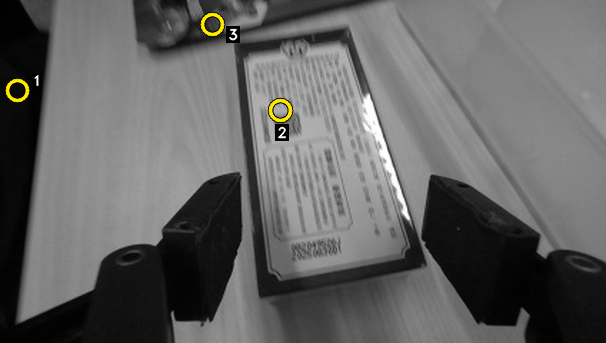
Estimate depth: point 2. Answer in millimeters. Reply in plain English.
Close to 134 millimeters.

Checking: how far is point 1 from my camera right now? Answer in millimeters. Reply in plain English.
Close to 227 millimeters.

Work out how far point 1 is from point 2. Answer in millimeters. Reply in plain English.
The distance is about 223 millimeters.

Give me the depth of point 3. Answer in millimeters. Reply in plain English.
Point 3 sits about 183 millimeters away.

